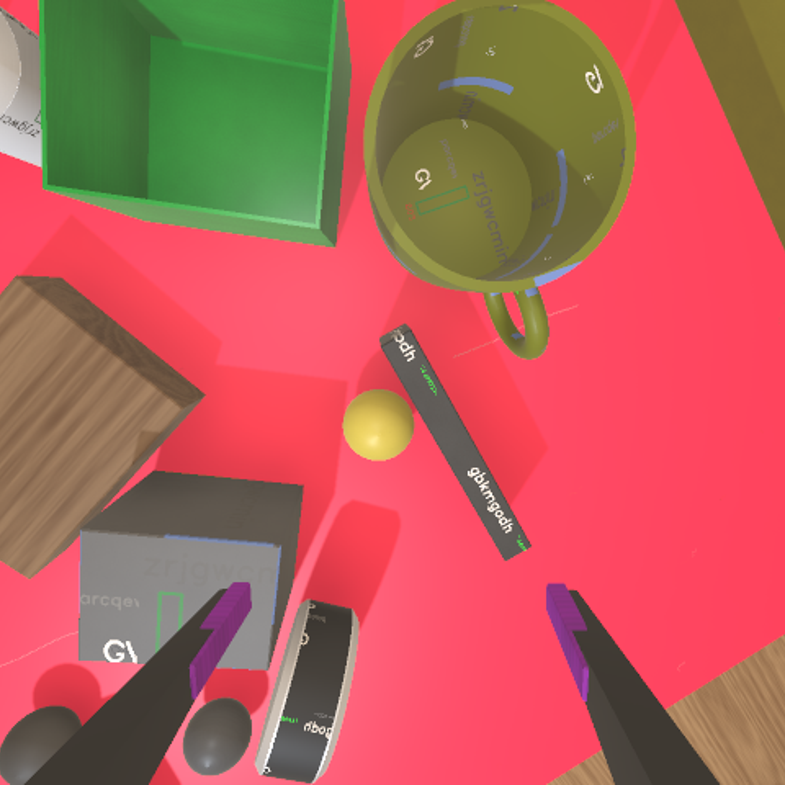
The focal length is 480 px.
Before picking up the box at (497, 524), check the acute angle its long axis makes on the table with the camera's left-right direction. 60°.
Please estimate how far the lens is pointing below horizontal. 78°.
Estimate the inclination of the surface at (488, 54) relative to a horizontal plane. 89°.
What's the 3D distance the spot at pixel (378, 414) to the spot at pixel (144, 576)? 13.0 centimeters.
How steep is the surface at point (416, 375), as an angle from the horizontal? 0°.
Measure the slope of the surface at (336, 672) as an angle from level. 52°.
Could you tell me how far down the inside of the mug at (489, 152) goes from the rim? 9.6 centimeters.
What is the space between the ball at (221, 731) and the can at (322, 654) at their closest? 2.1 centimeters.
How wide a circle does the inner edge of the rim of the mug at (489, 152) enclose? 8.9 centimeters.
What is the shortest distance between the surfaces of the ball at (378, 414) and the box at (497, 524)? 0.4 centimeters.
